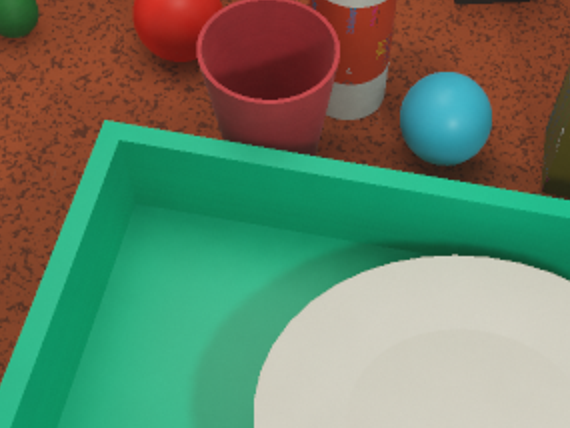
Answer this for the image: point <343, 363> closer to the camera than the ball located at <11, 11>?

yes

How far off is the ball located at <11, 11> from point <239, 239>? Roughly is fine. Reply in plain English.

As the crow flies, point <239, 239> to the ball located at <11, 11> is 10 in.

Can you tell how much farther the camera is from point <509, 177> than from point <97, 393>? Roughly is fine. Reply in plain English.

The offset in depth of point <509, 177> relative to point <97, 393> is 4 in.

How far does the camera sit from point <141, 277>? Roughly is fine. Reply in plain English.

From the lens, point <141, 277> is about 25 in away.

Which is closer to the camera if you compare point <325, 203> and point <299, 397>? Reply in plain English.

In this photo, of point <325, 203> and point <299, 397>, the one closer to the camera is point <299, 397>.

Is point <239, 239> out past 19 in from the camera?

yes

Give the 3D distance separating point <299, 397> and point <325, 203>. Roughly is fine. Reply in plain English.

The segment joining point <299, 397> and point <325, 203> has a length of 6 in.

